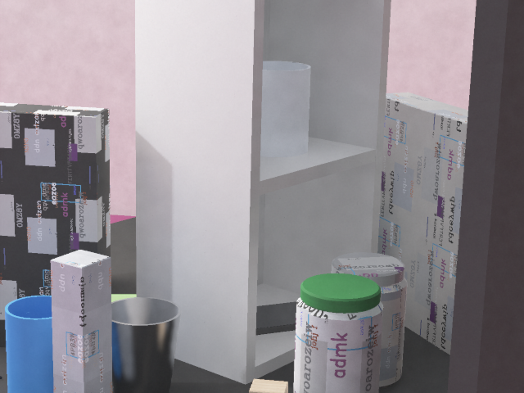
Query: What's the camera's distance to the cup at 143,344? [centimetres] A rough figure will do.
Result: 114
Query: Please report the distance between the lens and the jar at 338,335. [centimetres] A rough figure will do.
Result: 107
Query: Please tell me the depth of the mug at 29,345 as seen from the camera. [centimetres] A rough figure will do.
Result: 112
